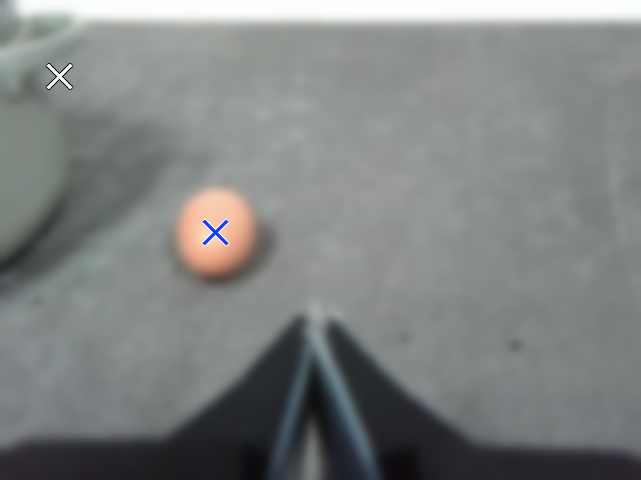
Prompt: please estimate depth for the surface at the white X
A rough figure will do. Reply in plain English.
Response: I'd say 60 cm.

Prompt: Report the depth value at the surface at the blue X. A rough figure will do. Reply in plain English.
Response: Maybe 32 cm.

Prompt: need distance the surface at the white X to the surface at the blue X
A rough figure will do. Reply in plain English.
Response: It comes to 39 cm.

